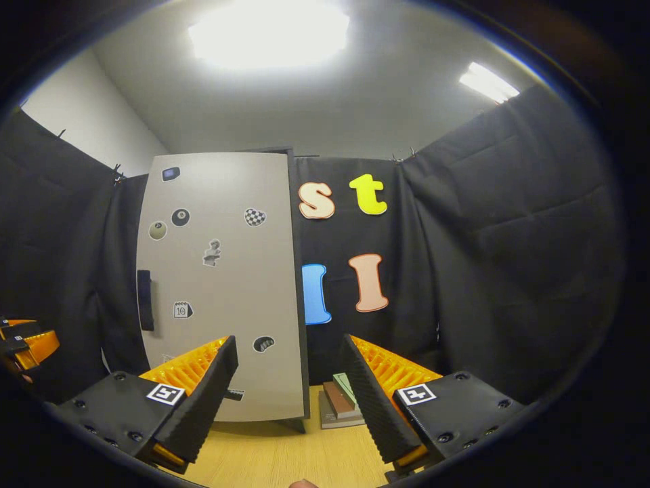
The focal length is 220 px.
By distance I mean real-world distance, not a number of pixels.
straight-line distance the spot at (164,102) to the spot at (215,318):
91.6 inches
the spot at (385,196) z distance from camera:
43.1 inches
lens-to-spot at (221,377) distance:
3.6 inches
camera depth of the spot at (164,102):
47.7 inches
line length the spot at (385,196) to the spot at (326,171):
13.7 inches
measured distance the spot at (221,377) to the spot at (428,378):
4.5 inches
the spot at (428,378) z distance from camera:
3.1 inches
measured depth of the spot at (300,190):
40.2 inches
